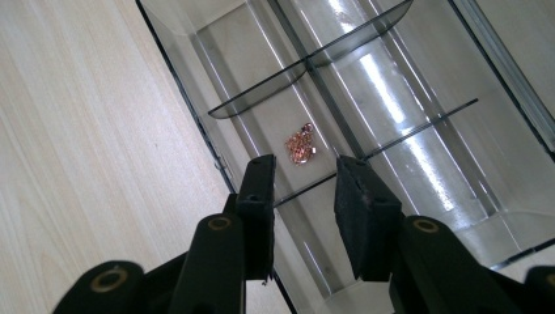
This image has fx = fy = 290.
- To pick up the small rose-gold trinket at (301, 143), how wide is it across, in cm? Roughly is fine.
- 2 centimetres
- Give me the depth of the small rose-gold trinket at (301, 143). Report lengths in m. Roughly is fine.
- 0.17 metres
